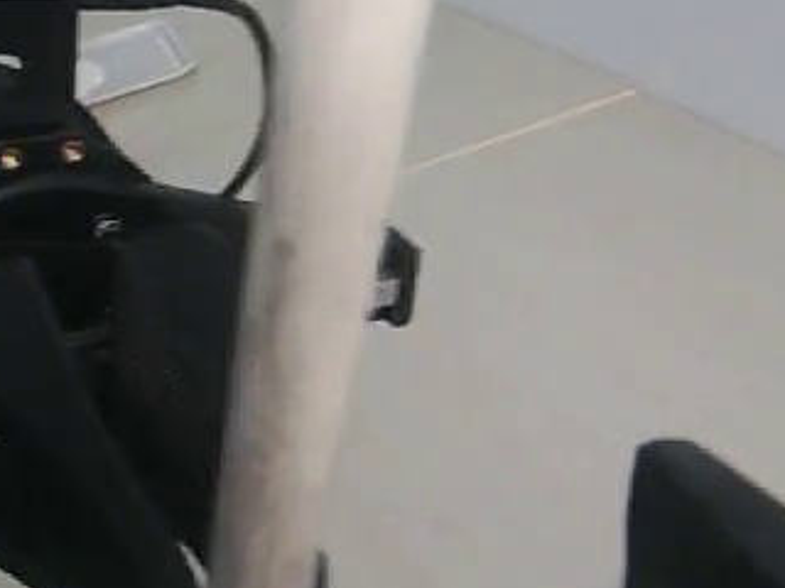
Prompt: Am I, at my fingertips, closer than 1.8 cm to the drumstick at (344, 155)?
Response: No.

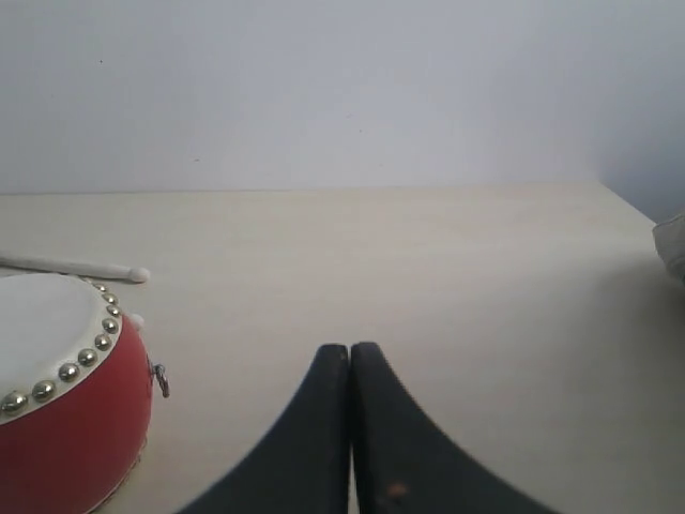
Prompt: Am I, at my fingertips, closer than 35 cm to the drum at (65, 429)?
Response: Yes.

